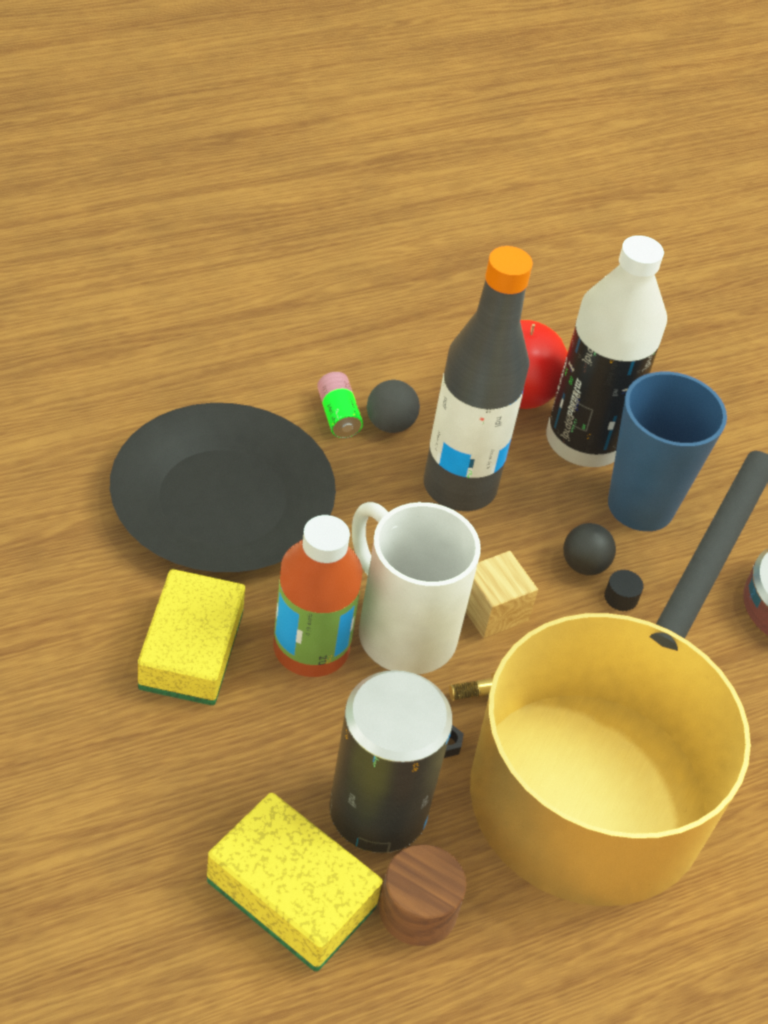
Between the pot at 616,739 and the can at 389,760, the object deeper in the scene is the pot.
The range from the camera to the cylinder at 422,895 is 1000 millimeters.
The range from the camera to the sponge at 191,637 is 1114 millimeters.
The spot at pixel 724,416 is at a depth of 1202 millimeters.
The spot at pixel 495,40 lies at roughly 1690 millimeters from the camera.
